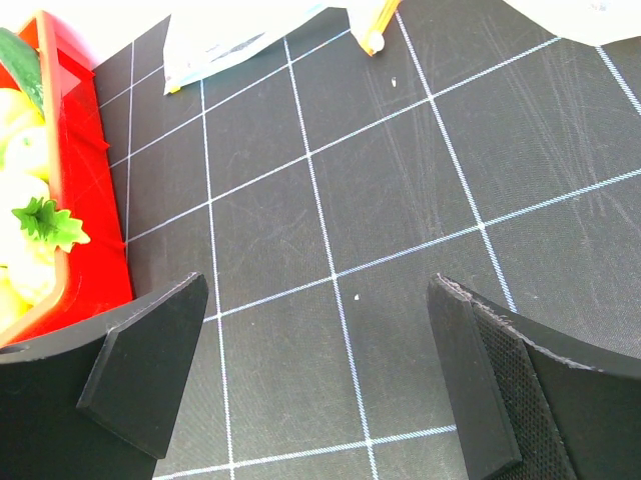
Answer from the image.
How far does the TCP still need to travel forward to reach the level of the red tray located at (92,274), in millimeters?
The red tray located at (92,274) is 104 millimeters ahead.
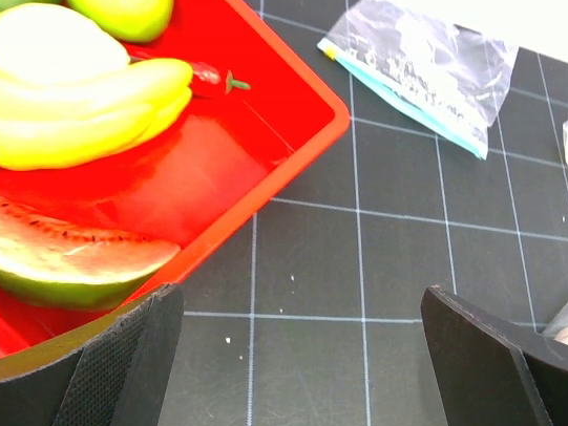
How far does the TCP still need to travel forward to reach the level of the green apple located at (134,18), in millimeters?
The green apple located at (134,18) is 263 millimeters ahead.
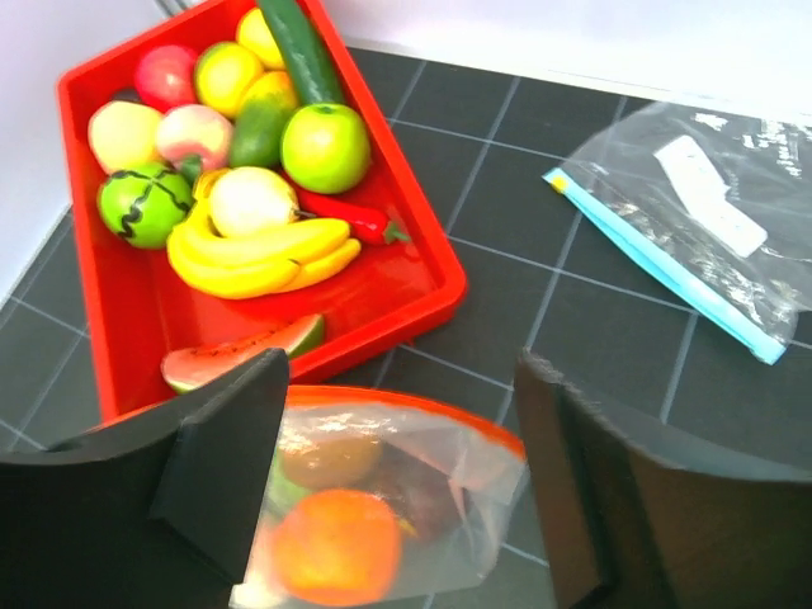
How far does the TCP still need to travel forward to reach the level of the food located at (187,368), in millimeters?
The food located at (187,368) is 144 millimeters ahead.
